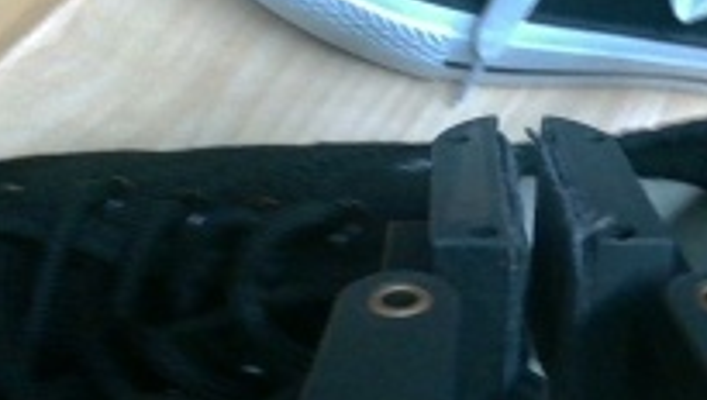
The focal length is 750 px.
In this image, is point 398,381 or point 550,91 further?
point 550,91

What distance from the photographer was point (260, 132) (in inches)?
9.17

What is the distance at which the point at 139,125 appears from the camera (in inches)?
9.18

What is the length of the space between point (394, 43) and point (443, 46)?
15 mm

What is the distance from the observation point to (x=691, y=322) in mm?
68

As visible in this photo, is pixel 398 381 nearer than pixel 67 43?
Yes

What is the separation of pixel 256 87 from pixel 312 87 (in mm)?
17

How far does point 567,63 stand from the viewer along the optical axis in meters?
0.225

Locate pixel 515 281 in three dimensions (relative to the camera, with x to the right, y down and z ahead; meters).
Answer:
(0.018, 0.009, 0.080)

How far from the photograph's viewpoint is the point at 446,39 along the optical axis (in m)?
0.220

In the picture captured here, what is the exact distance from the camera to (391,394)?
6.2 centimetres

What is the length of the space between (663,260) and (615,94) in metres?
0.178

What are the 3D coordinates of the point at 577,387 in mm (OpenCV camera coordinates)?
(25, 21, 80)

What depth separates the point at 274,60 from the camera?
0.793ft

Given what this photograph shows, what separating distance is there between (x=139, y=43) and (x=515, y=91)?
0.394 ft

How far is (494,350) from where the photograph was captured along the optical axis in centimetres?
8.1

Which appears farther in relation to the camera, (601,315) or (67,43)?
(67,43)
